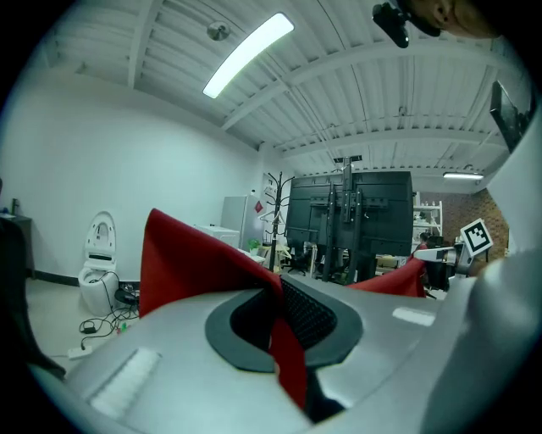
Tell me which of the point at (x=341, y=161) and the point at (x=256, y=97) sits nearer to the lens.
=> point at (x=341, y=161)
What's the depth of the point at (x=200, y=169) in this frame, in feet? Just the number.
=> 5.7
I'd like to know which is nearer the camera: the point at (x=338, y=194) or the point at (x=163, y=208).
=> point at (x=338, y=194)
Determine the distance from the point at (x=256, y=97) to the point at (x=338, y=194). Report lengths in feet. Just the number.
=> 5.5
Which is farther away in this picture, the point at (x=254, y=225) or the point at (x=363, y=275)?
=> point at (x=254, y=225)
